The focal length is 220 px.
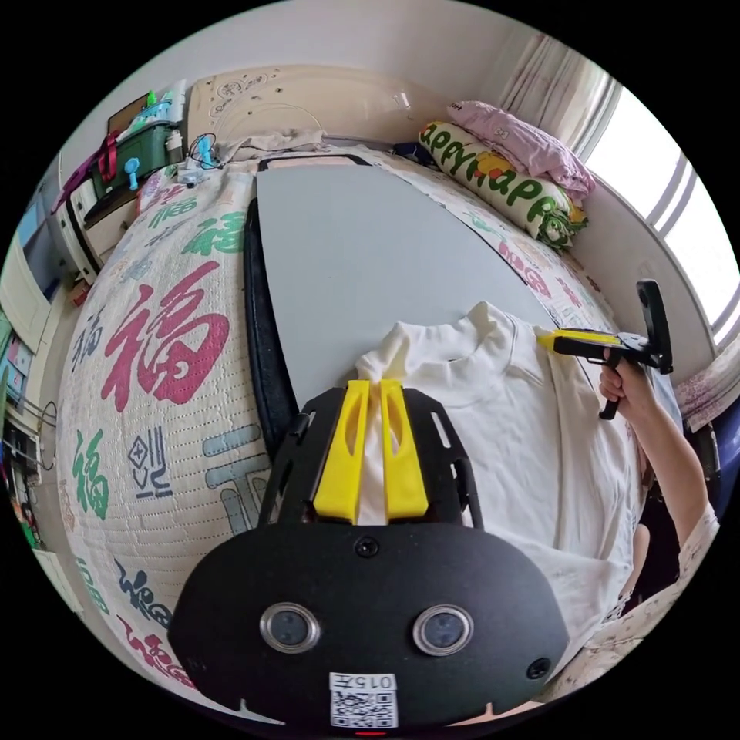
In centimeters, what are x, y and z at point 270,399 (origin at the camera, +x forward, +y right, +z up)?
(29.2, -14.7, -3.0)

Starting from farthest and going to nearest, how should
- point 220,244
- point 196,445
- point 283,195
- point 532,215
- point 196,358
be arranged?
point 532,215 > point 283,195 > point 220,244 > point 196,358 > point 196,445

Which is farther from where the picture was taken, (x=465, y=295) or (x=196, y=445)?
(x=465, y=295)

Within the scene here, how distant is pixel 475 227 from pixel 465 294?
2.014 ft

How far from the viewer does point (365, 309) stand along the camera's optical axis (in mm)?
386

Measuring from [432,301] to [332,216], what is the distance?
0.41m

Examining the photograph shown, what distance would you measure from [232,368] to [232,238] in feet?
1.43

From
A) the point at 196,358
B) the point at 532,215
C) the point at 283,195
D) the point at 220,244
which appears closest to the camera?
the point at 196,358

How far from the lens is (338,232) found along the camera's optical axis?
19.33 inches

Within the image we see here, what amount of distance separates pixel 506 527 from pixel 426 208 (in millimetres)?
1032

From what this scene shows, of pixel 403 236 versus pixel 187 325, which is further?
pixel 403 236

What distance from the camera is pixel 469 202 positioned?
42.41 inches

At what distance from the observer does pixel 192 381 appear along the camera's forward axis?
0.29m

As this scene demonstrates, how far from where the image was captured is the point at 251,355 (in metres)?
0.32

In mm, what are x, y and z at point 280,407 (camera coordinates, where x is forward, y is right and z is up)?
(289, -130, -40)

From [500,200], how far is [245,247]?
176.9 centimetres

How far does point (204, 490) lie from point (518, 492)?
0.49m

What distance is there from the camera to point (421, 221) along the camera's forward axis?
2.055 ft

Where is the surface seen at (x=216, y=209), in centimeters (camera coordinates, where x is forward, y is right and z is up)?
(50.8, -55.8, 60.4)

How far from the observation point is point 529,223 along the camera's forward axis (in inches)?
42.54

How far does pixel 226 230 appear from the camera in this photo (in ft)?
1.54

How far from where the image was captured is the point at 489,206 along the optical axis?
1239mm

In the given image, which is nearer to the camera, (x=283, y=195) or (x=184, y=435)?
(x=184, y=435)
